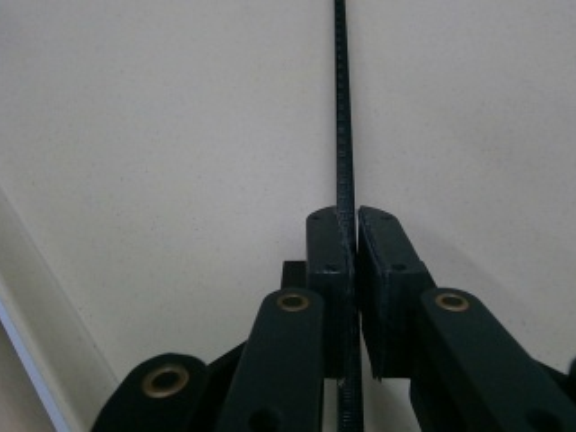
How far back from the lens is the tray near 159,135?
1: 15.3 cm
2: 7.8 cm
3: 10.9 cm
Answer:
1: 15.3 cm
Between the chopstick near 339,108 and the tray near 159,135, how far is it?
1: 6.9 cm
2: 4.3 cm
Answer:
1: 6.9 cm
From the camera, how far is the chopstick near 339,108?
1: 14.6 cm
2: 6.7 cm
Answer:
1: 14.6 cm
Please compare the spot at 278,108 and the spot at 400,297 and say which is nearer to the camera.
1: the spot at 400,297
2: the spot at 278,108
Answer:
1: the spot at 400,297
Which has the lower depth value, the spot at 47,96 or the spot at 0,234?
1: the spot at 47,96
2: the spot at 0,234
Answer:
2: the spot at 0,234
